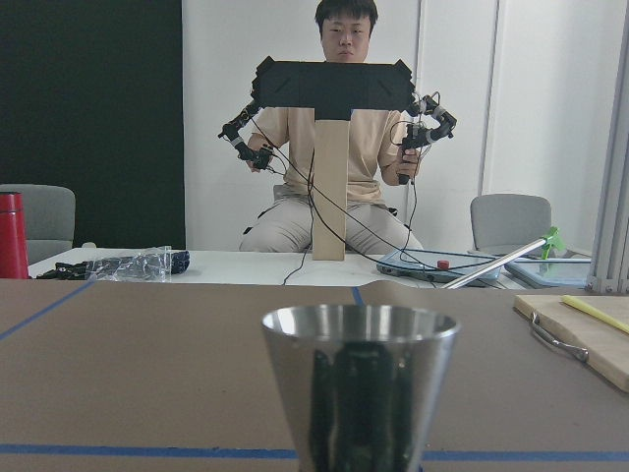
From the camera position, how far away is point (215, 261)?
4.215ft

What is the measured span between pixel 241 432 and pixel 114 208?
2.330 metres

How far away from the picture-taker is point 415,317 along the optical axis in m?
0.294

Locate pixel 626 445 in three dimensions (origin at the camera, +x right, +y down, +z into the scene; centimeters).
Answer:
(22.8, 15.2, 33.1)

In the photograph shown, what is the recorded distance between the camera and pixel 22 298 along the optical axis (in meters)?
0.614

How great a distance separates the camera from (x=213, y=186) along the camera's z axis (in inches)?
98.81

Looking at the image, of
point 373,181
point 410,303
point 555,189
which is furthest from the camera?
point 555,189

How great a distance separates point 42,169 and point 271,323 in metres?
2.549

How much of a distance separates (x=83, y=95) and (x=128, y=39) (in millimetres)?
365

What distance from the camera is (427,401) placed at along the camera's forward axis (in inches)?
8.84

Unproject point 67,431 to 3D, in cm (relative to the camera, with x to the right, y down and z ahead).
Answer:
(-18.2, 14.1, 33.4)

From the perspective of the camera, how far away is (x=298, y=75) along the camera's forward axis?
1.222 metres

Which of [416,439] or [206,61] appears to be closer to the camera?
[416,439]

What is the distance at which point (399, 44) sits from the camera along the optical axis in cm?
245.1

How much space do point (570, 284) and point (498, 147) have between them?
1.722 m

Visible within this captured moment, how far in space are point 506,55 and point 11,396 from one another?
271.7cm

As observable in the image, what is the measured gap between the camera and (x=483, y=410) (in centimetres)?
37.5

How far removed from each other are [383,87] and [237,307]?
84.7 cm

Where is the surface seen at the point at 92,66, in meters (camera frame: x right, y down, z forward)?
(-1.121, -0.869, 2.301)

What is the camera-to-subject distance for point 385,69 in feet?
4.000

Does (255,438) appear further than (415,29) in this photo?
No

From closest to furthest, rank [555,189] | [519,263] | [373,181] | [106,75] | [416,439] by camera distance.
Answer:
[416,439] → [519,263] → [373,181] → [106,75] → [555,189]
